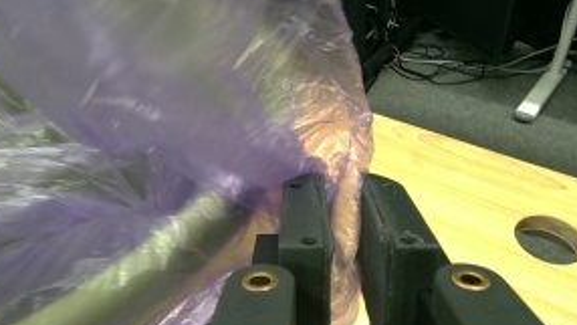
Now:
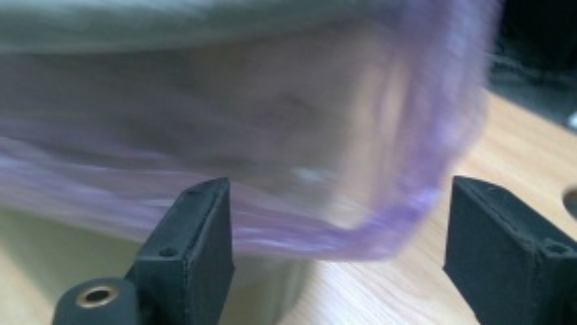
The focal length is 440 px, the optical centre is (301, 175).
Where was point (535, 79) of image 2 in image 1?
[478, 73]
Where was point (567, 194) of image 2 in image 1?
[519, 226]
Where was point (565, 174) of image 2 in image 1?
[515, 206]
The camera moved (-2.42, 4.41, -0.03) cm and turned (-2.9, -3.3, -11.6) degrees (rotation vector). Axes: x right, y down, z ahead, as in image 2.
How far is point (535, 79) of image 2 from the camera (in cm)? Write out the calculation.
In image 1: (478, 73)
Lens distortion: small
With the camera's turn undone = (478, 73) rotated by (2.9, 3.3, 11.6) degrees = (530, 88)
Shift in y = 88 - 79 = 9 px, too small to triangulate
Depth ~ 174.9 cm
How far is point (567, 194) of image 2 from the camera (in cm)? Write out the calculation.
In image 1: (519, 226)
Lens distortion: small
With the camera's turn undone = (519, 226) rotated by (2.9, 3.3, 11.6) degrees = (537, 251)
Shift in y = 251 - 194 = 57 px
Pixels from centre = 251 - 175 = 76 px
Depth = (focal length * move down - pixels from centre * move ahead) / shift = (440 * 4.41 - 76 * (-0.03)) / 57 = (1940.4 - (-2.28)) / 57 = 1942.68 / 57 = 34.1 cm
